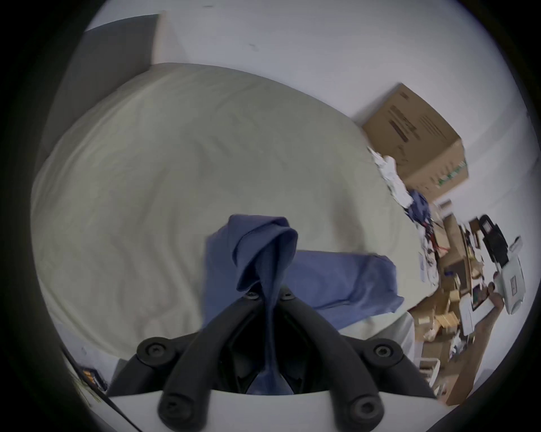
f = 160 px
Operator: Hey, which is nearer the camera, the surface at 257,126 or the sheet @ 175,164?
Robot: The sheet @ 175,164.
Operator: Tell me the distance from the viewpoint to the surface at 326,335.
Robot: Approximately 2.1 inches.
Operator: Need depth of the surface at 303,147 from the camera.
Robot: Approximately 18.6 inches.
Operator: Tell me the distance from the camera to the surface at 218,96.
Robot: Approximately 17.5 inches.
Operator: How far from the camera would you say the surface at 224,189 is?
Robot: Approximately 11.9 inches.
